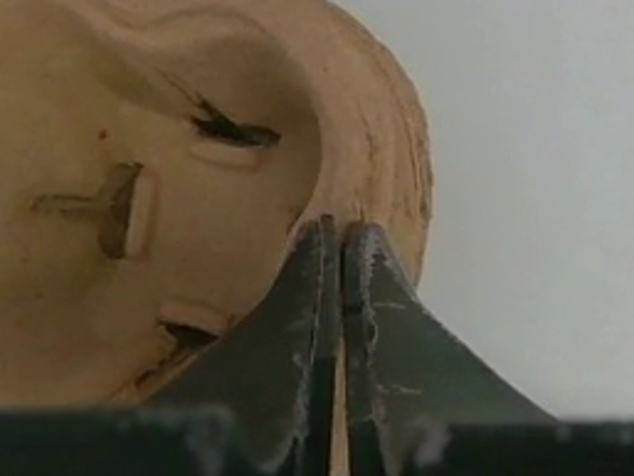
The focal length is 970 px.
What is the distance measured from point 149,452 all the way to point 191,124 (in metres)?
0.17

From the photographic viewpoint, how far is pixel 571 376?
220 mm

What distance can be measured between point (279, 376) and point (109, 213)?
124 mm

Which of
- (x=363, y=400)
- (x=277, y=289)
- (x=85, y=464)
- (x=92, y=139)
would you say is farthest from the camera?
(x=92, y=139)

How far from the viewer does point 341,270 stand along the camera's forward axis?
126 mm

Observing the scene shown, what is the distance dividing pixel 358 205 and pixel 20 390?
75mm

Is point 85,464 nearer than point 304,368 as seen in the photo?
Yes

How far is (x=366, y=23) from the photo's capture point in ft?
0.74

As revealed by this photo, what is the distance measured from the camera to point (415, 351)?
0.318 feet

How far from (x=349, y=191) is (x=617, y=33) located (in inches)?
3.55

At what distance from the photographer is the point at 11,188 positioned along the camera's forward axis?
7.26 inches

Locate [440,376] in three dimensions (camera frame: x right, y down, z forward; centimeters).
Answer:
(1.1, 1.3, 9.0)

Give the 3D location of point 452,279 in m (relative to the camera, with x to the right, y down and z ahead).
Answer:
(0.032, 0.009, 0.225)

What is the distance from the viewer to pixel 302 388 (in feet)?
0.29

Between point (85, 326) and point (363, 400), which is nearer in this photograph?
point (363, 400)

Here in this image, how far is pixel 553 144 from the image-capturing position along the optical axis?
0.21 meters

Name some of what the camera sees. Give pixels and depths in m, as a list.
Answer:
- tan lidless cup (87, 191): 0.201 m

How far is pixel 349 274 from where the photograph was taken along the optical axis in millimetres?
123
